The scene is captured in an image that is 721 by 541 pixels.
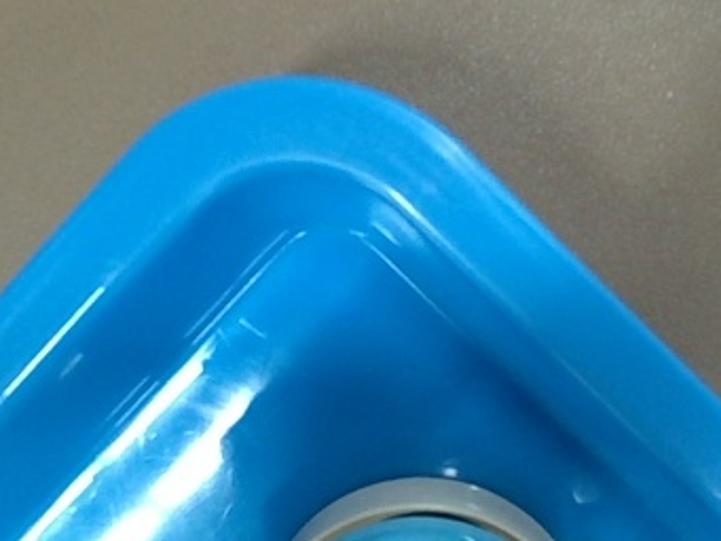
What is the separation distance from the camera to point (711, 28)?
0.15 m

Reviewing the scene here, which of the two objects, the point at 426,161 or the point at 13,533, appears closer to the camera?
the point at 426,161

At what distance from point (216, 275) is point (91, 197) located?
0.03 m

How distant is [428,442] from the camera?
15.8cm

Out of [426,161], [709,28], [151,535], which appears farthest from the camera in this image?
[151,535]

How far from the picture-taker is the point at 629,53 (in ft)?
0.49

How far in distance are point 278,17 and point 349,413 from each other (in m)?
0.08

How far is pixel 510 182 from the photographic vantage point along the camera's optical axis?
0.507 ft

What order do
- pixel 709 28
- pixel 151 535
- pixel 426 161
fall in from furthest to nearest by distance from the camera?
1. pixel 151 535
2. pixel 709 28
3. pixel 426 161

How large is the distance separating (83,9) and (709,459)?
0.459 feet

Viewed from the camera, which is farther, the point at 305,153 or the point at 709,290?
the point at 709,290

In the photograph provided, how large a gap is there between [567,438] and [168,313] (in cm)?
7.7

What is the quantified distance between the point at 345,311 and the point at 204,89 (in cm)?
5.0

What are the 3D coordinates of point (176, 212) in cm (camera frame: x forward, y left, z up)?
(13.1, 2.8, 0.9)

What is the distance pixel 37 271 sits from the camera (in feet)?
0.44

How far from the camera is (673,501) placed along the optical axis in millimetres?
138

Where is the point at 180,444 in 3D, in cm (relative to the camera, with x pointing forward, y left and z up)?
(16.4, 3.4, -3.4)

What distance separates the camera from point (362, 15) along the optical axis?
0.16 metres

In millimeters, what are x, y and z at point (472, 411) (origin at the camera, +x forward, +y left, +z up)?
(156, -22, -27)

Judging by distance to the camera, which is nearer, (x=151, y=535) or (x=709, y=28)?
(x=709, y=28)

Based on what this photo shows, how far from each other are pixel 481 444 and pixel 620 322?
0.150 feet

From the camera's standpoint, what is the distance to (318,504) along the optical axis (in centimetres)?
16.2

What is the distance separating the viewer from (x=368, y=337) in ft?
0.52
